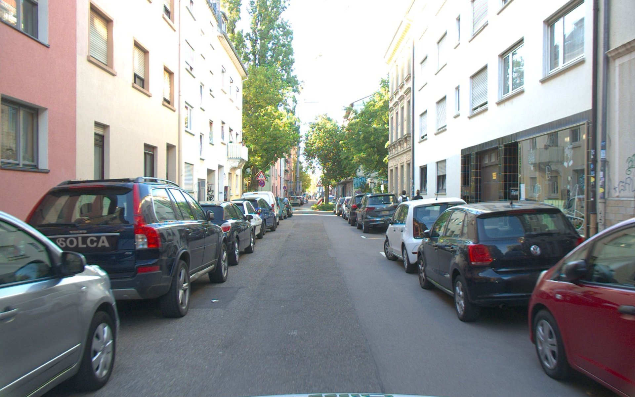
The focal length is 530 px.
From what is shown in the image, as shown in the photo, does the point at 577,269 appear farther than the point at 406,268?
No

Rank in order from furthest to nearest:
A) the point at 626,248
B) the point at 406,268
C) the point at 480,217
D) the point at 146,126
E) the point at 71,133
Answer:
the point at 146,126 → the point at 71,133 → the point at 406,268 → the point at 480,217 → the point at 626,248

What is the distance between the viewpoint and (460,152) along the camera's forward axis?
70.2ft

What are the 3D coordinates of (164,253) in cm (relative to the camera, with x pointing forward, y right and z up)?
(634, -188, -66)

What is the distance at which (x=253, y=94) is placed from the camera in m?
48.4

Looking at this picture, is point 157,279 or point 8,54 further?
point 8,54

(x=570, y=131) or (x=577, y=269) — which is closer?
(x=577, y=269)

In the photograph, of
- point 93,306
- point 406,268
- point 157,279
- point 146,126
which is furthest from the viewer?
point 146,126

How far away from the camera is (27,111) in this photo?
1189 cm

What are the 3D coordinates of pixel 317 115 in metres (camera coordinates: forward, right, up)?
(61.61, -0.60, 8.76)

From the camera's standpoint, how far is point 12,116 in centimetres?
1165

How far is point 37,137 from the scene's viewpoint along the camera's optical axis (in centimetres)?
1215

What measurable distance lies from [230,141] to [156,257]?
3273cm

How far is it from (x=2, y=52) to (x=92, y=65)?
4.63 meters

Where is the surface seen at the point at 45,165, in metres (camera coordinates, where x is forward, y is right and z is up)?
(12.16, -6.30, 0.65)

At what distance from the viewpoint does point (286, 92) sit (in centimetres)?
5821

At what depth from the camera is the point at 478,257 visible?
21.7 ft

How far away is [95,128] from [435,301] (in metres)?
11.0

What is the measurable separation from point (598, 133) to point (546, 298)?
7.30 m

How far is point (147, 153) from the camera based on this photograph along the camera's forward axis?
19935 millimetres

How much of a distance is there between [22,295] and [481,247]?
4965mm

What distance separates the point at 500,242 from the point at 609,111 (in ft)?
18.8

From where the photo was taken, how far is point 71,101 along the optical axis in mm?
13199
